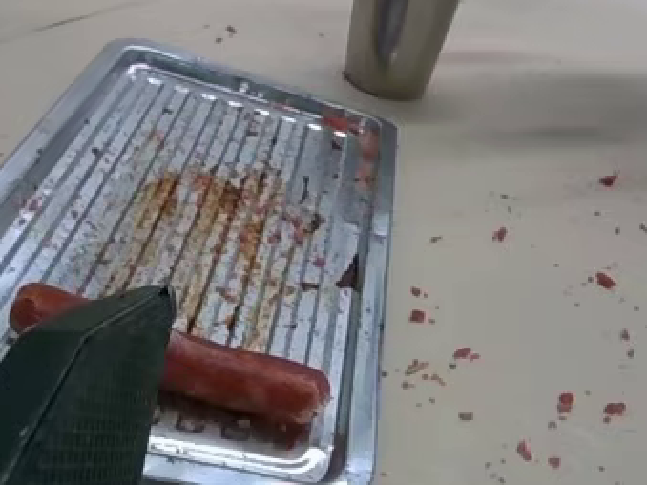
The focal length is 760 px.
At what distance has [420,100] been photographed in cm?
39.2

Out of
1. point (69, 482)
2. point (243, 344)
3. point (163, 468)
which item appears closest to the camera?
point (69, 482)

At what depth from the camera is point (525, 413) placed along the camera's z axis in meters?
0.224

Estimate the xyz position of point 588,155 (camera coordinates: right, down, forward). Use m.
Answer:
(0.132, -0.043, 0.373)

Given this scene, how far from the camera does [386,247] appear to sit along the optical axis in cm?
27.9

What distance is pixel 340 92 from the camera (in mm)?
392

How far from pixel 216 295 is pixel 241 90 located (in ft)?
0.472

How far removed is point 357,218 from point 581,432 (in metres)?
0.120

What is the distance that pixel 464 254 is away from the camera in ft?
0.935

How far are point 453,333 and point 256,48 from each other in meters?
0.226

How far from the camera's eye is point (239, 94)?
360 millimetres

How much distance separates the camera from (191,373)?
0.210m

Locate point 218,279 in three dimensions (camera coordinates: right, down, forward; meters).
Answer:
(-0.035, 0.013, 0.255)

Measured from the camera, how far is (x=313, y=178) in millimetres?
317

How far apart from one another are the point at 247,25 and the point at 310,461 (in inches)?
11.72

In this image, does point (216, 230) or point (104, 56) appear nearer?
point (216, 230)

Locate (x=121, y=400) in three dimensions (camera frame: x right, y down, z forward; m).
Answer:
(-0.022, 0.017, 0.083)

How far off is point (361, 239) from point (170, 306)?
18.5 centimetres

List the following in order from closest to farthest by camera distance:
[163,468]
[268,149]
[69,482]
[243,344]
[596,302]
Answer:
[69,482]
[163,468]
[243,344]
[596,302]
[268,149]

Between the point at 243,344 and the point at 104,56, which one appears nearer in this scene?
the point at 243,344

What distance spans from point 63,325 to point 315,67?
343 millimetres

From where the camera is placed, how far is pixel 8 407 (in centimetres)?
6.8
